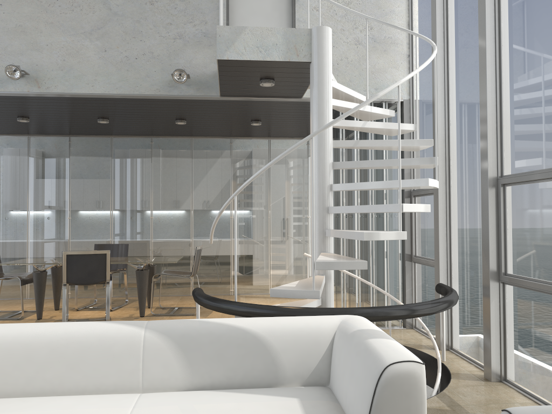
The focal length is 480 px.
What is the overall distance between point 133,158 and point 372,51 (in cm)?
439

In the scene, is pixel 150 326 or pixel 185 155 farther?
pixel 185 155

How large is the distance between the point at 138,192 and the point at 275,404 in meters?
6.25

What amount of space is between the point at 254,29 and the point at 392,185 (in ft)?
6.04

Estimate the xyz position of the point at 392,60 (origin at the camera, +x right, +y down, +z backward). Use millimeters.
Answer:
(1374, -1731, -5653)

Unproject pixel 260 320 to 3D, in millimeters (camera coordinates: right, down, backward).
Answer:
(-92, 653, -2752)

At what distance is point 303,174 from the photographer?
8287 mm

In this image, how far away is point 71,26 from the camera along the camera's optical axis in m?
5.31

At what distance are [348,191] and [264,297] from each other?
2832 mm

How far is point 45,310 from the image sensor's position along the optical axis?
6.87m

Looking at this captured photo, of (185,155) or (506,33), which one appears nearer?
(506,33)

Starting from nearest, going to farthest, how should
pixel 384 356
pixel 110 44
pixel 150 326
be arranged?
pixel 384 356, pixel 150 326, pixel 110 44

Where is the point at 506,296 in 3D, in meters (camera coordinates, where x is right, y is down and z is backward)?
(1.81, 0.71, -3.76)

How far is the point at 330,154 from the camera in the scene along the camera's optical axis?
4237 millimetres

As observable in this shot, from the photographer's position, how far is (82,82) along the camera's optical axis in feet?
17.4

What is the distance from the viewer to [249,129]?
24.5 ft

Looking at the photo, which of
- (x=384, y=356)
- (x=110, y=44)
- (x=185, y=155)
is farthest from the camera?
(x=185, y=155)

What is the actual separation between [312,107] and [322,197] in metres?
0.81

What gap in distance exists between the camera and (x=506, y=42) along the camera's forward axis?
375 cm

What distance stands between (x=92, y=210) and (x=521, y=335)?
21.7 feet

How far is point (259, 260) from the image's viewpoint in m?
8.21

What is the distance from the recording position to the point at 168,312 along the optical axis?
262 inches

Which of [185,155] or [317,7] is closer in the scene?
[317,7]
